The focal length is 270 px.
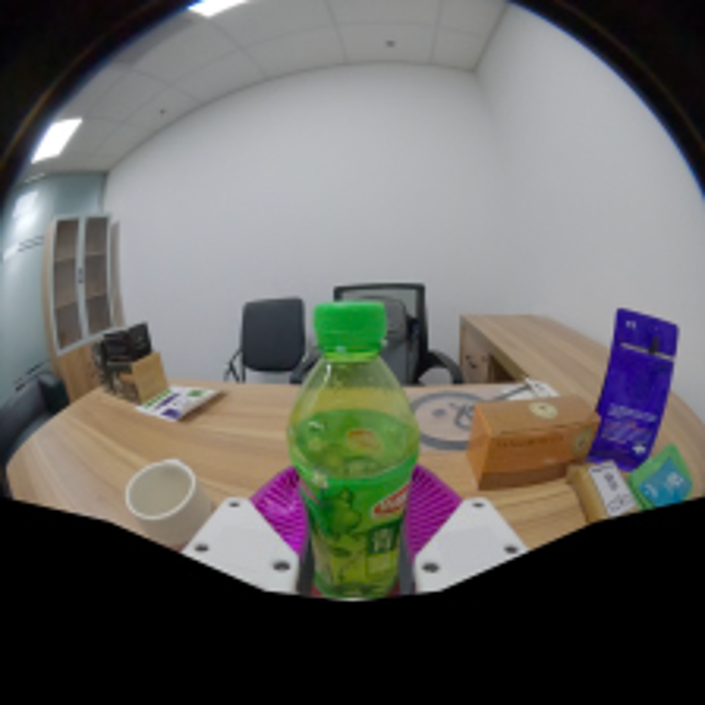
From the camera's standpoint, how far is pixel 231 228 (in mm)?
1498

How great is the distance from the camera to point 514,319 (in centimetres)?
106.8

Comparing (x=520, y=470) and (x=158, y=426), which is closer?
(x=520, y=470)

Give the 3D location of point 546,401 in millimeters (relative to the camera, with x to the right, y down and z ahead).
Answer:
(217, 57, 252)

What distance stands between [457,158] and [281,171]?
3.459 ft

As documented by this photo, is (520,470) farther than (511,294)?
No

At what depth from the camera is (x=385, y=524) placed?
0.097m

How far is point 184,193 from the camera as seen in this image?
1.445 m

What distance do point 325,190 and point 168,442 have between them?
1492 millimetres

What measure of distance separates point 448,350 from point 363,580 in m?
1.559

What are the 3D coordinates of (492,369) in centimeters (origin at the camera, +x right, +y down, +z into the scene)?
(43.2, 5.9, 78.2)

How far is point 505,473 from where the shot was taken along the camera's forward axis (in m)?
0.224

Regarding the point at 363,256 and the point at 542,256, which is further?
the point at 363,256

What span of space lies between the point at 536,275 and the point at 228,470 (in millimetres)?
1445

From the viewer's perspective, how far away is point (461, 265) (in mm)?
1417

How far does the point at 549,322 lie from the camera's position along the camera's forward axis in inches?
38.84

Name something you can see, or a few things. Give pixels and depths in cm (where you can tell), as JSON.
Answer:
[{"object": "wooden table", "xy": [80, 457]}, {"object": "green bottle", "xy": [354, 457], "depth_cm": 8.7}, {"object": "white cup", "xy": [162, 492], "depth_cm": 17.8}]

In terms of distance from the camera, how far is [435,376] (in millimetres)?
1580
